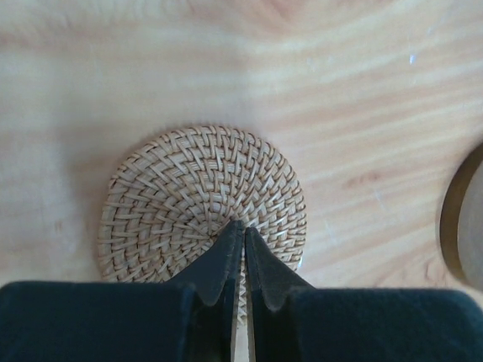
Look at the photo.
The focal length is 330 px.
> How far the fingers are from the tan woven coaster at (195, 179)?
3.1 cm
